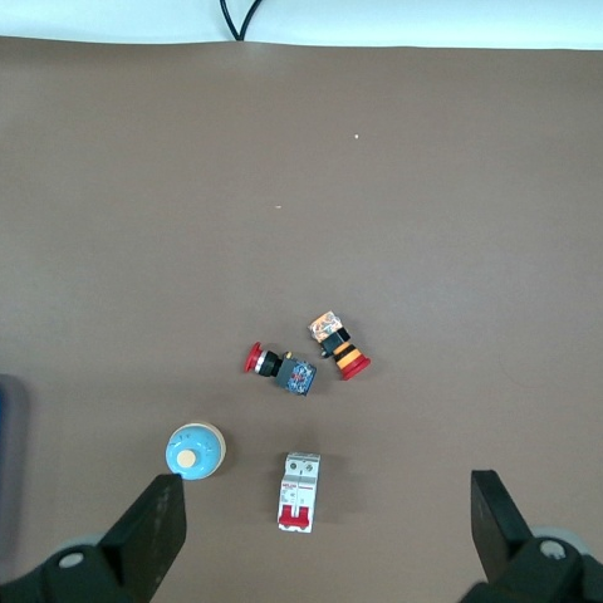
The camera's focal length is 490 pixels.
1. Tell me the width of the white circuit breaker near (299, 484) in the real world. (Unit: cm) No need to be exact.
4 centimeters
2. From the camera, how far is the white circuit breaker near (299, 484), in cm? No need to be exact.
51 centimeters
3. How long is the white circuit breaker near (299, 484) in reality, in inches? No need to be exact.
3 inches
